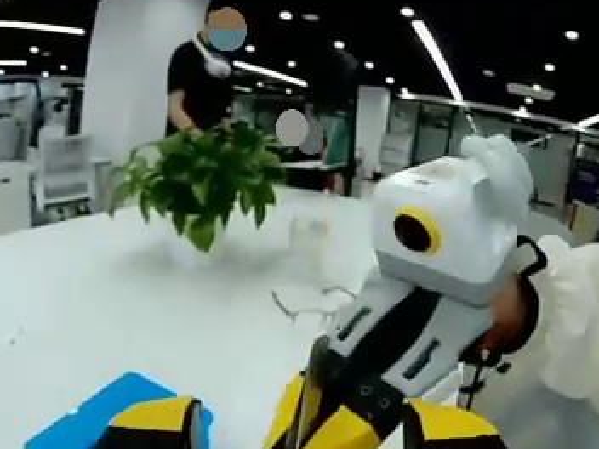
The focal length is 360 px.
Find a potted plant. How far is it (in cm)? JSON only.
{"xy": [201, 176], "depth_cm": 65.8}
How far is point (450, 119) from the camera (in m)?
4.878
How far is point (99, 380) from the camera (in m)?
0.385
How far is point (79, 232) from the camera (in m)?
0.891
